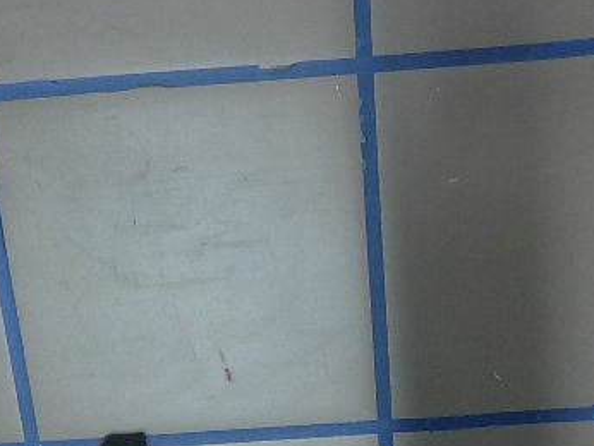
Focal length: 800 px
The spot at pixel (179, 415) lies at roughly 21.2 inches from the camera.
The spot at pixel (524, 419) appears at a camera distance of 20.7 inches.
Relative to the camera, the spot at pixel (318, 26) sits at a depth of 18.9 inches.
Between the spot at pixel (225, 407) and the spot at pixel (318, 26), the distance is 10.0 inches.
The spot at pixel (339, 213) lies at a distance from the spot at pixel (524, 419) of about 7.4 inches.
